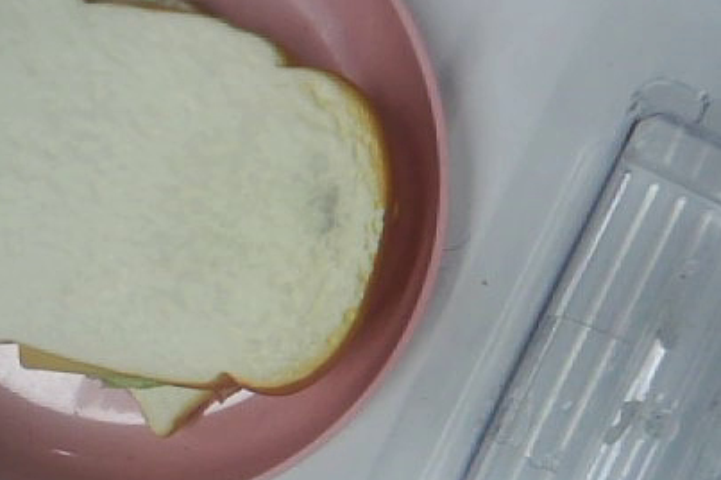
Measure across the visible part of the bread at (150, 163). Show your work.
Actual size ≈ 10.1 cm
Edge pixels: (107, 368), (182, 14)
Size in pixels = √((182 - 107)² + (368 - 14)²) = 362 px
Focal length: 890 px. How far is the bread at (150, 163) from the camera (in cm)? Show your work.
Depth = focal length · actual size / size in pixels = 890 · 10.1 / 362 = 24.8 cm
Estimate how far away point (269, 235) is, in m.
0.25
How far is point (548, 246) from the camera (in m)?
0.31
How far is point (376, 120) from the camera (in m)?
0.25
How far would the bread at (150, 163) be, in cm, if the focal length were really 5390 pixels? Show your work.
Depth = focal length · actual size / size in pixels = 5390 · 10.1 / 362 = 150.4 cm
